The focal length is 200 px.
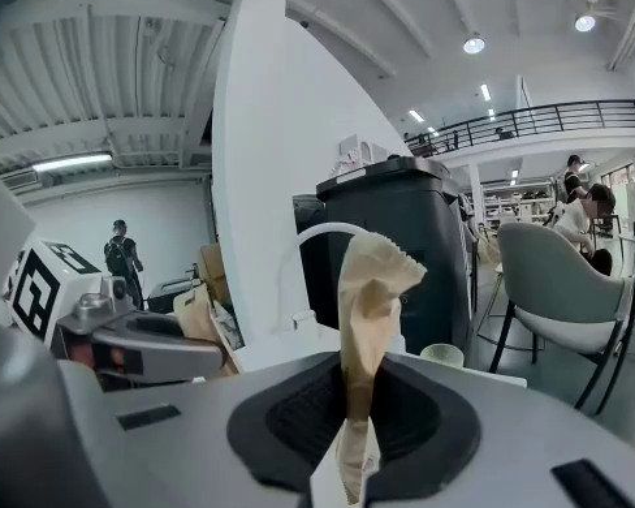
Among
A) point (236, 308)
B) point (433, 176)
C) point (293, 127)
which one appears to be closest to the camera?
point (433, 176)

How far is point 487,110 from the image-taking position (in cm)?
332.7

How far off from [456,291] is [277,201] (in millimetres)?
727

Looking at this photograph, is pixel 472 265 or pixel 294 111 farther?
pixel 294 111

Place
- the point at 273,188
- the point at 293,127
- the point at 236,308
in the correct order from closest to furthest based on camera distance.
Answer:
the point at 273,188
the point at 236,308
the point at 293,127

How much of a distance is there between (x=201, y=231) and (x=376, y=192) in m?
3.592

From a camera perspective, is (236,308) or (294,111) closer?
(236,308)

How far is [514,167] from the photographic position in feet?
11.103

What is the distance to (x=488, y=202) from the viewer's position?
12.280 feet

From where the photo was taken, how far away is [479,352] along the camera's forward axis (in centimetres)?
85.2

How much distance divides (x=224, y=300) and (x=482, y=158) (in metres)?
6.073

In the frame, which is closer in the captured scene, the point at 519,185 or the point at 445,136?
the point at 519,185

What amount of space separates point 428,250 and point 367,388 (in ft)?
1.963

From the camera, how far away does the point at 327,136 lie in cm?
194.6

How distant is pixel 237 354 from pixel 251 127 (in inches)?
29.92

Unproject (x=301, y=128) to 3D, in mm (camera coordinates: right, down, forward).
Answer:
(-195, -1198, 1732)

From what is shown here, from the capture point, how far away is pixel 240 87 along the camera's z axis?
0.592 metres

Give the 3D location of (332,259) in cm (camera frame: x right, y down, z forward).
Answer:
(6.6, 2.7, 88.8)

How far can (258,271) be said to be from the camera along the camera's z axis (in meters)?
0.668

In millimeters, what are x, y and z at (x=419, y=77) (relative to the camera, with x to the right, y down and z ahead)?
(2590, -5024, 3907)

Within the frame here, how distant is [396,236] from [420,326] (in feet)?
1.105

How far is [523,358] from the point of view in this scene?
63.5 centimetres

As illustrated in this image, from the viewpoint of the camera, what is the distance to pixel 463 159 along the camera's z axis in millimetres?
4014
